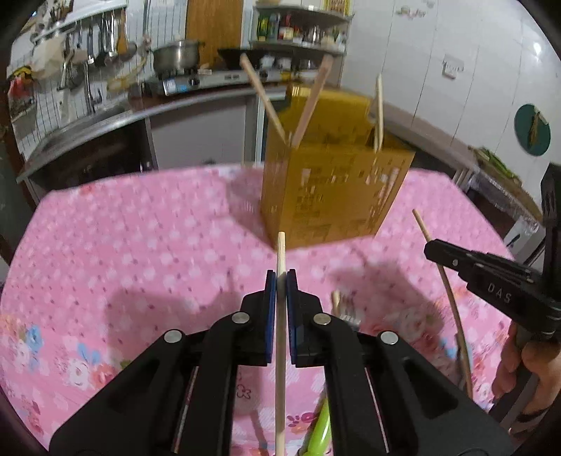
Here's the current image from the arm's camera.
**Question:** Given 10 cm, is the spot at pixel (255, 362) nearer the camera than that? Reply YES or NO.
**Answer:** YES

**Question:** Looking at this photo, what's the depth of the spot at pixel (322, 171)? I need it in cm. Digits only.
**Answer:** 18.4

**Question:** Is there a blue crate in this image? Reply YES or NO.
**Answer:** NO

